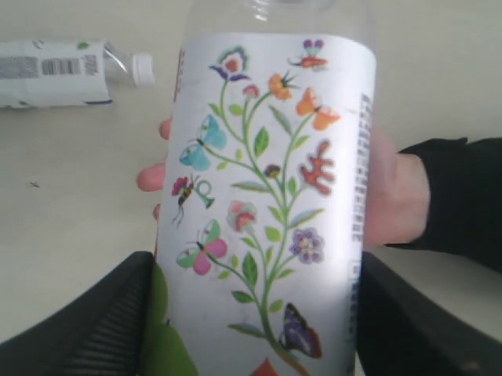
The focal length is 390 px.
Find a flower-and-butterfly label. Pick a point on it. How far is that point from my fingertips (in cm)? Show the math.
Where the fingertips would meet: pixel (247, 275), depth ≈ 12.0 cm
Flower-and-butterfly label: pixel (267, 197), depth ≈ 9.0 cm
Ahead = object depth - fingertip depth = 9.0 - 12.0 = -3.0 cm
Right of the fingertips ≈ 0.5 cm
Down from the fingertips ≈ -2.6 cm
Total distance = √(ahead² + right² + down²) = √((-3.0)² + 0.5² + (-2.6)²) = 4.0 cm
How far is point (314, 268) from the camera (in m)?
0.09
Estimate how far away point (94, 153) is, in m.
0.38
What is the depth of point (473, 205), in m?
0.27
